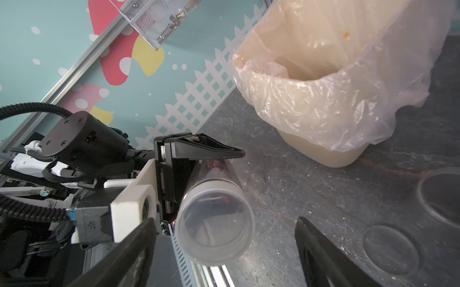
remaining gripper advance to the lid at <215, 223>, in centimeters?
1.2 centimeters
